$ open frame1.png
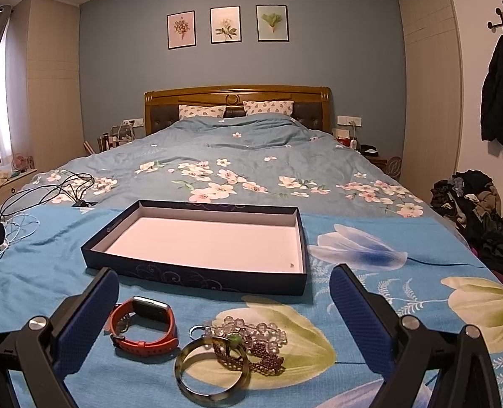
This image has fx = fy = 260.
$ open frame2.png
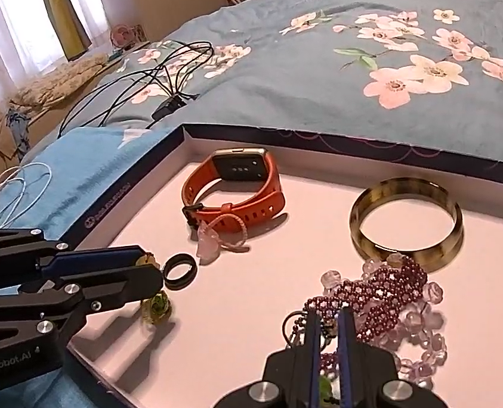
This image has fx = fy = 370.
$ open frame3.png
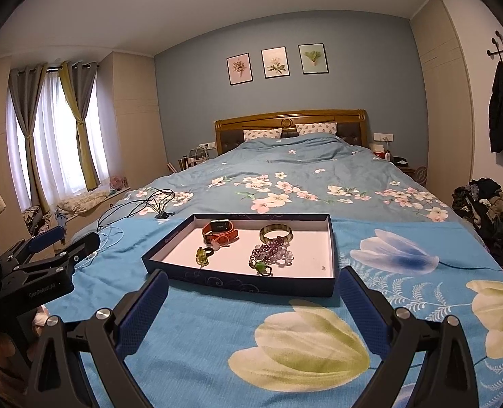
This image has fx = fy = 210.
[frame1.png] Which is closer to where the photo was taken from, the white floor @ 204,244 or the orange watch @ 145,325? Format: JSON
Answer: {"estimate": "orange watch"}
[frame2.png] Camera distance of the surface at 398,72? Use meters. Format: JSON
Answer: {"estimate_m": 0.44}
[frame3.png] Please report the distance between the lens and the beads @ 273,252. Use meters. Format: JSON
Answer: {"estimate_m": 0.33}
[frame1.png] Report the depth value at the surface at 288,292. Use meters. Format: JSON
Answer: {"estimate_m": 0.28}
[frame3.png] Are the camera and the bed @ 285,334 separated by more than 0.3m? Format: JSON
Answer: {"estimate": false}
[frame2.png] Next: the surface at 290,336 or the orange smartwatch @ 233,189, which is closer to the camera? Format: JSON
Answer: {"estimate": "surface at 290,336"}
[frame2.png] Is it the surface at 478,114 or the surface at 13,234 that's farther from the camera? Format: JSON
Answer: {"estimate": "surface at 478,114"}
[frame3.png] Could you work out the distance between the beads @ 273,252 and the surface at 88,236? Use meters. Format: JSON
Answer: {"estimate_m": 0.26}
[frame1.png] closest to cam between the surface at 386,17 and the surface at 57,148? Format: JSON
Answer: {"estimate": "surface at 386,17"}
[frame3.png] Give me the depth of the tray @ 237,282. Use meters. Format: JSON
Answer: {"estimate_m": 0.26}
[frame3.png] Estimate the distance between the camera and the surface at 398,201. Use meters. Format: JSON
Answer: {"estimate_m": 0.66}
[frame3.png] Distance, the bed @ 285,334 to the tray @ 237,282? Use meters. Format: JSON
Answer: {"estimate_m": 0.10}
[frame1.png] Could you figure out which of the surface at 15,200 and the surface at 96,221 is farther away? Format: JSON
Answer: {"estimate": "surface at 15,200"}
